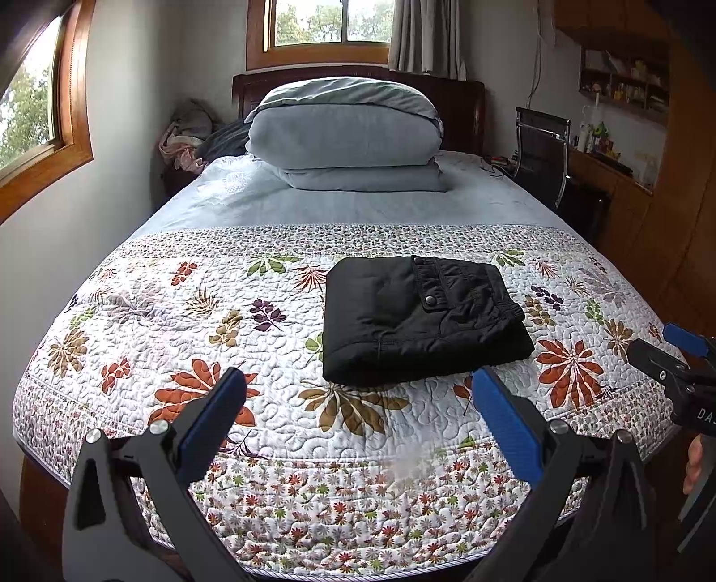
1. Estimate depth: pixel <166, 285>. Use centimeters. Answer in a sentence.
From the viewpoint of this photo, pixel <166, 285> is 51.7 cm away.
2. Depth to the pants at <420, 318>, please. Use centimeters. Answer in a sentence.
Looking through the camera, the pants at <420, 318> is about 39.7 cm away.
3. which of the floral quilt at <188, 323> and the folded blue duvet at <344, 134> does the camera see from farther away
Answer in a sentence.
Checking the floral quilt at <188, 323> against the folded blue duvet at <344, 134>, the farther from the camera turns out to be the folded blue duvet.
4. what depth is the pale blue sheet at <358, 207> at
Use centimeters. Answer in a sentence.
The pale blue sheet at <358, 207> has a depth from the camera of 87.8 cm.
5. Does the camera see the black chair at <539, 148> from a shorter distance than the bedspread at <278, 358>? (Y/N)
N
